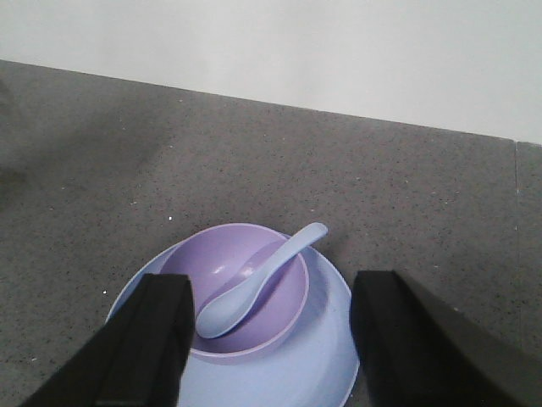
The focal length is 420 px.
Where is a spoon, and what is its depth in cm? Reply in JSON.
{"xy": [258, 281], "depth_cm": 38.4}
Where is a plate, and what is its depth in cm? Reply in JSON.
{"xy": [313, 357], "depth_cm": 36.4}
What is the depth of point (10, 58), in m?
0.857
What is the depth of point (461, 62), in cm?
54.0
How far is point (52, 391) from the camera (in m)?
0.069
